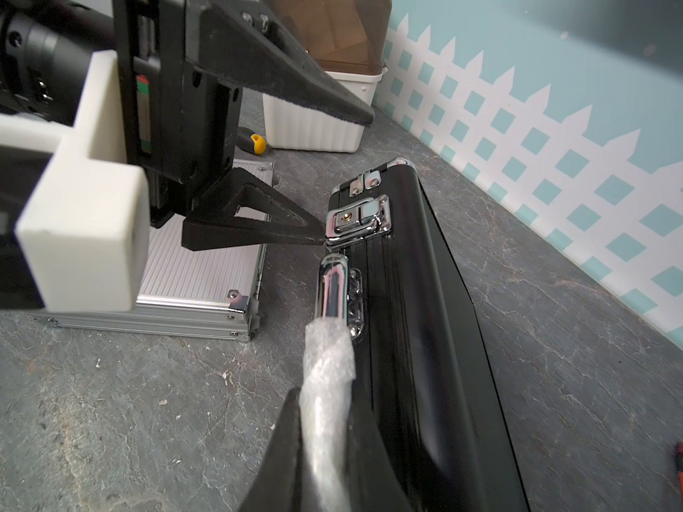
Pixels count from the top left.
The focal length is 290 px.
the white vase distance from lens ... Not in this picture
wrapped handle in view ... Yep
